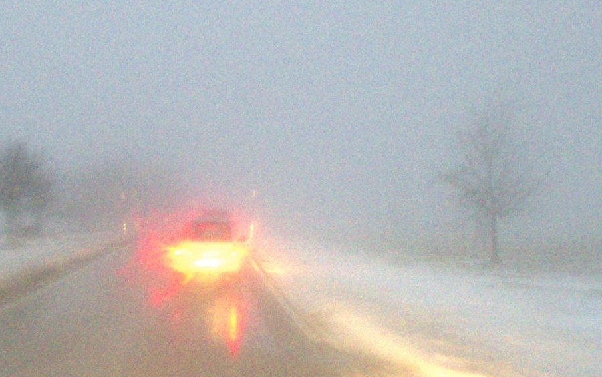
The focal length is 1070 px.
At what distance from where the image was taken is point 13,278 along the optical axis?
75.0ft

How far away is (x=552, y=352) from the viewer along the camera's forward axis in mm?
13346

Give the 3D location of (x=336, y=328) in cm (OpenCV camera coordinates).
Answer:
(51, 190, 1531)

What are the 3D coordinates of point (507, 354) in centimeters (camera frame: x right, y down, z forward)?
(236, 181, 1248)

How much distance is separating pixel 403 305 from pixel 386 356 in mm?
7953

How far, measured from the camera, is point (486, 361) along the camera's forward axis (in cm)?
1099

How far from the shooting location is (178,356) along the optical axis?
1138 centimetres

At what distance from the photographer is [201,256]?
2361 centimetres

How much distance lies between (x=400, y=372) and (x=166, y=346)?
3145 millimetres

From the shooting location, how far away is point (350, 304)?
58.7 ft

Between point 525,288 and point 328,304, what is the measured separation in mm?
9937

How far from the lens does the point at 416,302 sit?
20776 mm

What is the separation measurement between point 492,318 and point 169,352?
810 cm

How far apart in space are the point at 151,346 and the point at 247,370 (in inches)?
87.8

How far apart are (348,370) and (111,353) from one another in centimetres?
270

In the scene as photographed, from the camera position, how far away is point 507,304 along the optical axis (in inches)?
863

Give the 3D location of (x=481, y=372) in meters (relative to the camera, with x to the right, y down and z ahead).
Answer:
(1.62, 1.57, 9.78)

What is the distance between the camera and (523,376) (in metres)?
9.31
